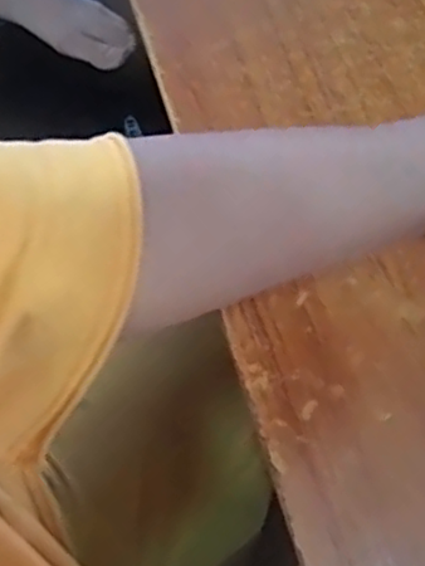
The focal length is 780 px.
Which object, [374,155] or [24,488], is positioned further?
[24,488]

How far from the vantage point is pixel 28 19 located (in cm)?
76.9

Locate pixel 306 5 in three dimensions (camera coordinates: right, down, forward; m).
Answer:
(0.054, -0.160, 0.437)

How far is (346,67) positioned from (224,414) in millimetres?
231

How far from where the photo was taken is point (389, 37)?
0.423 m

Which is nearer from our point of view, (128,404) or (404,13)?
(404,13)

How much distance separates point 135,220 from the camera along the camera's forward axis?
0.279 m

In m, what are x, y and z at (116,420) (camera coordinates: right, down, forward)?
(-0.056, 0.082, 0.501)

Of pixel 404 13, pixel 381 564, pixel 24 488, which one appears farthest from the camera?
pixel 24 488

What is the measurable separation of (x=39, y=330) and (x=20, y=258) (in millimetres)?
27

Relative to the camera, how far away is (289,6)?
1.439ft

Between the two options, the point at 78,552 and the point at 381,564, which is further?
the point at 78,552

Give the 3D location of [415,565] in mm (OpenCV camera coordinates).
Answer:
(88, 121, 344)

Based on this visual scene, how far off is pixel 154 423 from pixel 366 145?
0.271 m

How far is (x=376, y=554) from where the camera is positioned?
13.70 inches

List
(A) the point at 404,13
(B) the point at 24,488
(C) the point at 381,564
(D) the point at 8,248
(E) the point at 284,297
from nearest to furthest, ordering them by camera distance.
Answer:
1. (D) the point at 8,248
2. (C) the point at 381,564
3. (E) the point at 284,297
4. (A) the point at 404,13
5. (B) the point at 24,488

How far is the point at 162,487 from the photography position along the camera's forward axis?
50.9cm

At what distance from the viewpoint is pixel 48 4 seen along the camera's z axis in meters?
0.761

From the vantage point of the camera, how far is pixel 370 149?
0.955 ft

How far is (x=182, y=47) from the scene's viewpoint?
0.438 m

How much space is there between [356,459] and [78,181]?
0.596ft

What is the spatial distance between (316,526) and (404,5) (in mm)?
283

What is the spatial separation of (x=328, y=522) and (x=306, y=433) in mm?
39
